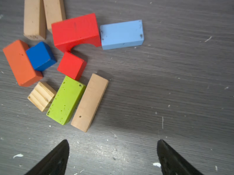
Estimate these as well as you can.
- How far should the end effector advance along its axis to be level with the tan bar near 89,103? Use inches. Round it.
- 2 inches.
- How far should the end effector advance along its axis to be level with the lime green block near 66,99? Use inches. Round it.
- 2 inches.
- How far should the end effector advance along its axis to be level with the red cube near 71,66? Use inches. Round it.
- 3 inches.
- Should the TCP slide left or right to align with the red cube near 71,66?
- Left.
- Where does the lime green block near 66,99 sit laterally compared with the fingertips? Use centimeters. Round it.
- 7 centimeters to the left.
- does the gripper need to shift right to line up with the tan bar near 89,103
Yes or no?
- No.
